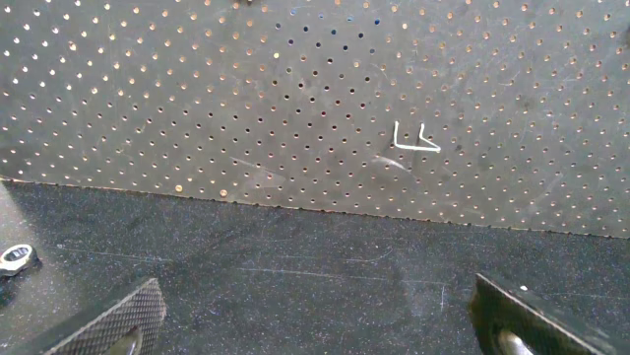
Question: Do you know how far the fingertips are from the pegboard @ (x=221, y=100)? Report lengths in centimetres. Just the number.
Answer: 26.9

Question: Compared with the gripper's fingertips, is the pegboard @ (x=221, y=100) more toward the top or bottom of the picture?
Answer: top

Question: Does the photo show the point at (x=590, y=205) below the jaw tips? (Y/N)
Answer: N

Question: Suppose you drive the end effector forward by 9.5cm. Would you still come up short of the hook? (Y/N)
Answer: Y

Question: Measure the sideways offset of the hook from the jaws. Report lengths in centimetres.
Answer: 11.1 to the right

